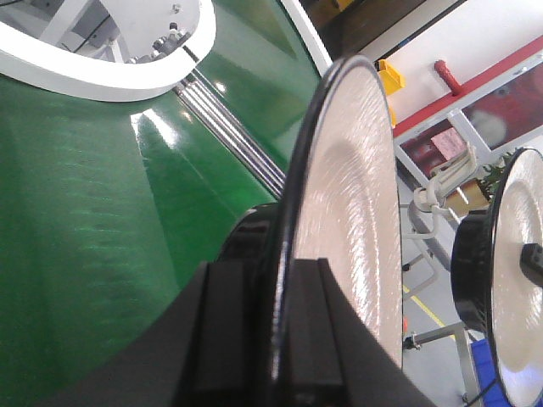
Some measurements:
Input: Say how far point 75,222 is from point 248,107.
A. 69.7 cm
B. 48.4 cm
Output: B
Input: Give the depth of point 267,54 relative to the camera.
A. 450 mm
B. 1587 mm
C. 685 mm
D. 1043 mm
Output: D
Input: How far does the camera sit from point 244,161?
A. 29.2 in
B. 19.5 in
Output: A
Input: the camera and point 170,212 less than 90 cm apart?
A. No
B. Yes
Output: B
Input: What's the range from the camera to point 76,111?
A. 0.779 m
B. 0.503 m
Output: B
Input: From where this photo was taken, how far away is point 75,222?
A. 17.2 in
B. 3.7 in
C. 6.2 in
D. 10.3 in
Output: A
